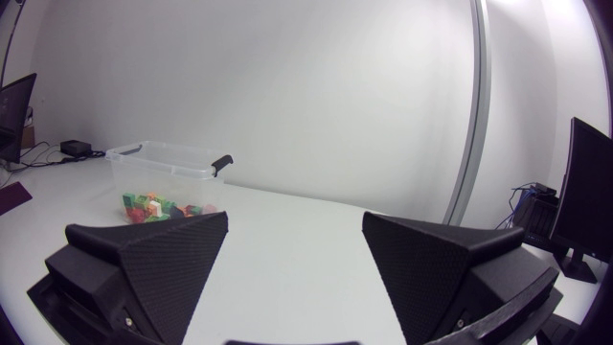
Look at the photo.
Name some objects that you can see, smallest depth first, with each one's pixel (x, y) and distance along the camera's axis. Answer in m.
clear plastic bin: [153, 180], 0.365 m
colorful toy block: [128, 198], 0.381 m
colorful toy block: [193, 210], 0.383 m
colorful toy block: [141, 202], 0.383 m
colorful toy block: [154, 207], 0.386 m
colorful toy block: [137, 216], 0.395 m

